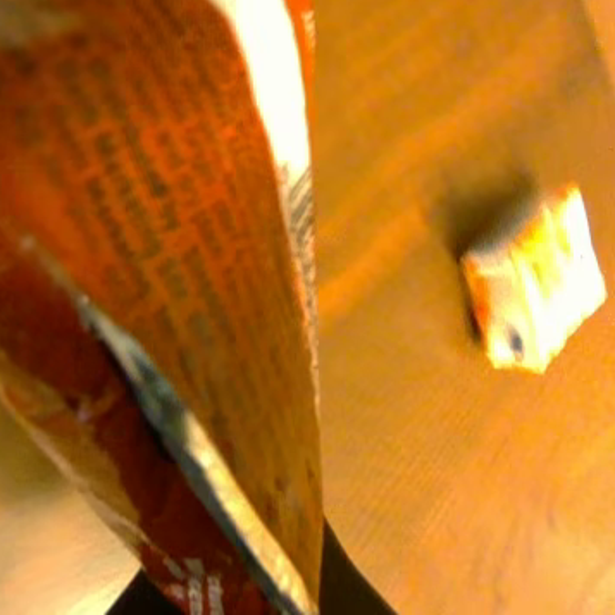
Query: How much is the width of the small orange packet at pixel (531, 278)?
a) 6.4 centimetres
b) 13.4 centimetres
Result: a
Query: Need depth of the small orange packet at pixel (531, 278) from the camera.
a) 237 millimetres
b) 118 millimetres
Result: a
